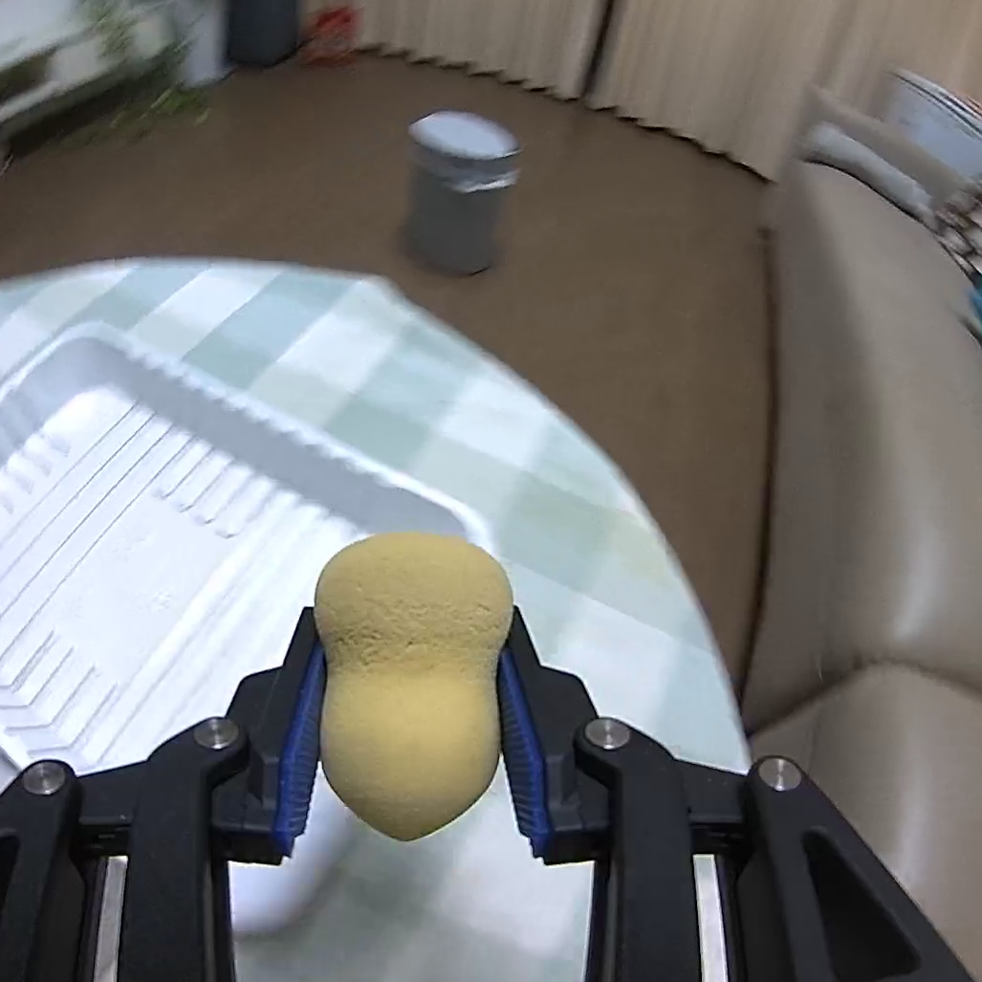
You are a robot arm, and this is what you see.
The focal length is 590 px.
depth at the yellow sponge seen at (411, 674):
9.0 cm
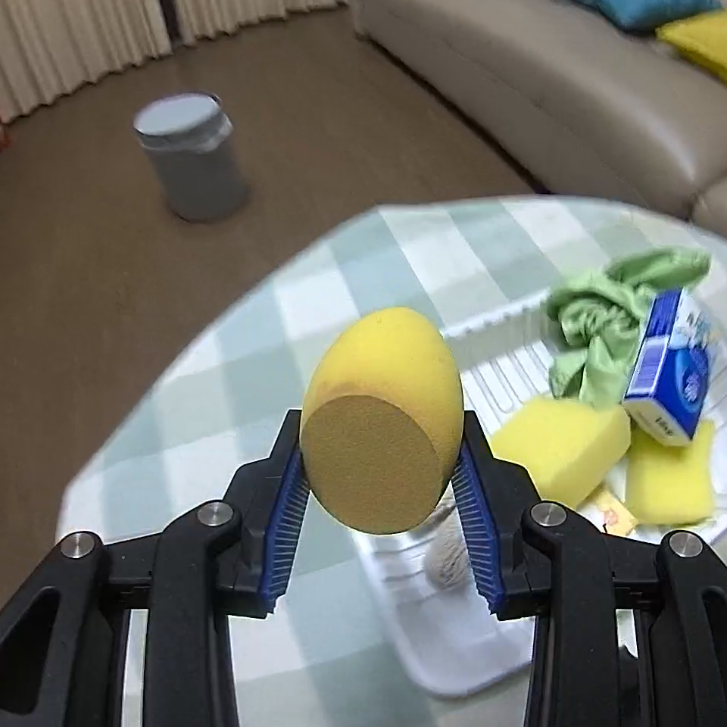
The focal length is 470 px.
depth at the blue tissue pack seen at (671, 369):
20.5 cm
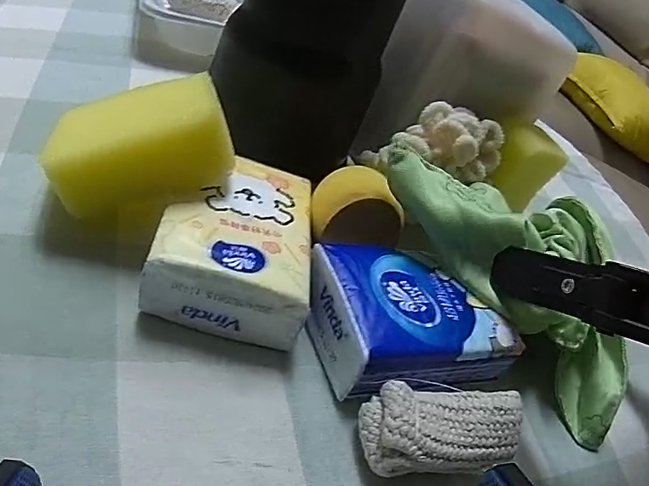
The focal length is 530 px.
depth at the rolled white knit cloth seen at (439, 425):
15.0 cm
